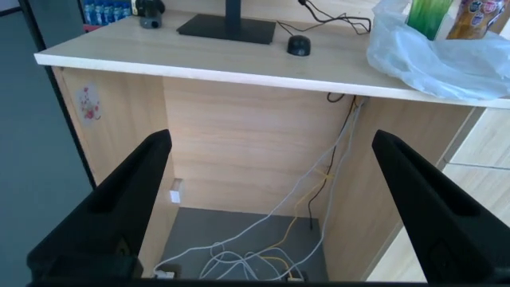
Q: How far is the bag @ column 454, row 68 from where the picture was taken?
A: 38.6cm.
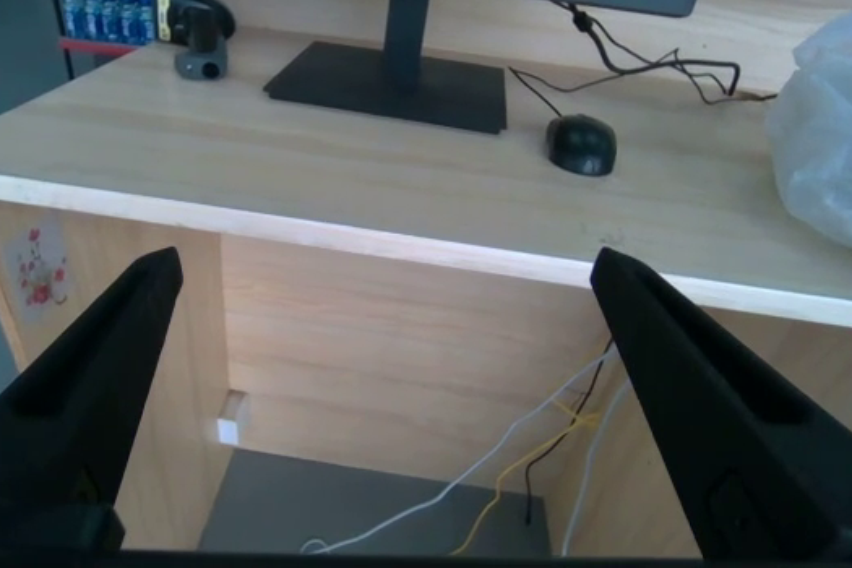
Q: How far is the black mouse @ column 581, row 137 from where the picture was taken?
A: 42.3cm.
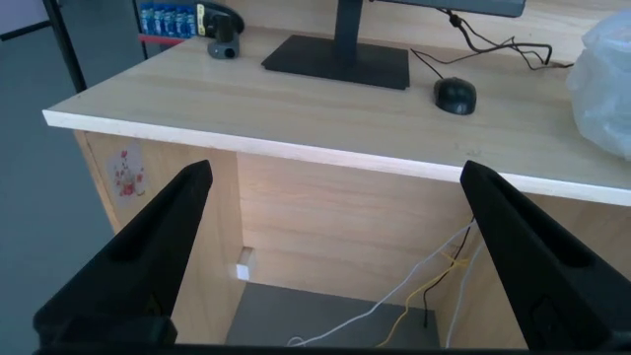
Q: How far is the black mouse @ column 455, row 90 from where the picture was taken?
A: 42.3cm.
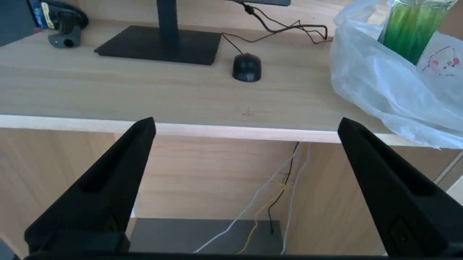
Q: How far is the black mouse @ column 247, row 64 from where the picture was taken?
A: 40.3cm.
